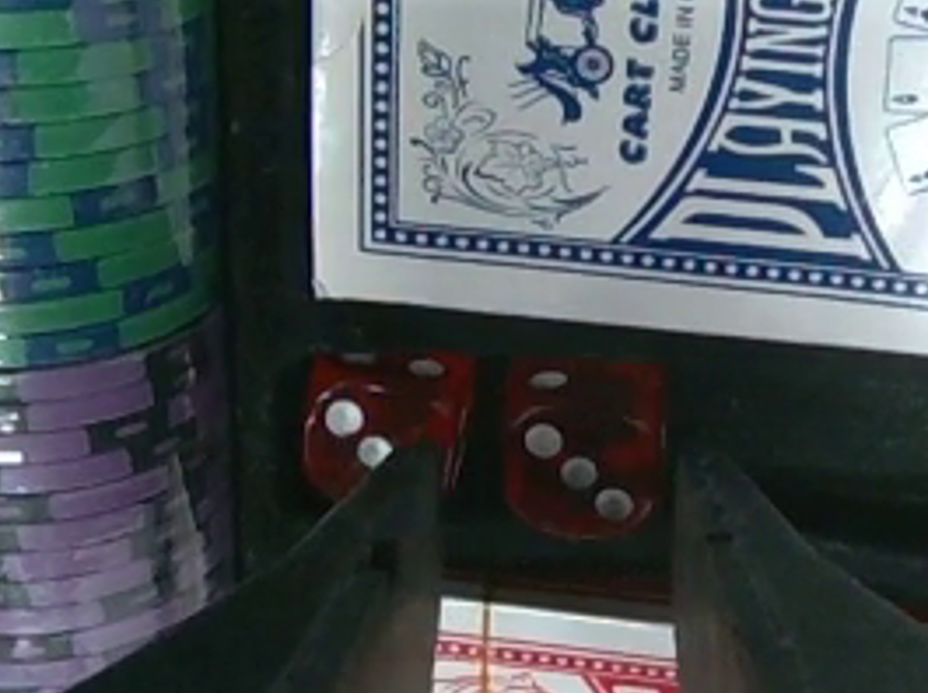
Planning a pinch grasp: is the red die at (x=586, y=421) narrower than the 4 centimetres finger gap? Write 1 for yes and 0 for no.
1

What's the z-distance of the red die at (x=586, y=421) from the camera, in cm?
14.8 centimetres.

